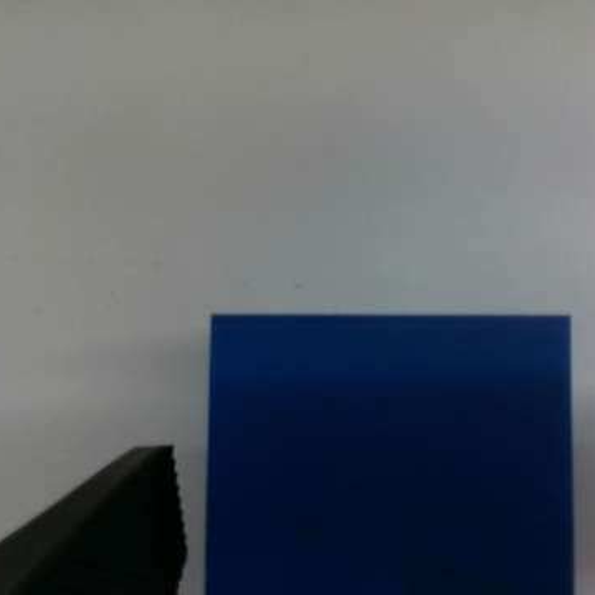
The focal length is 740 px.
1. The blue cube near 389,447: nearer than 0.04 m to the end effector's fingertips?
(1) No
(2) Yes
(2)
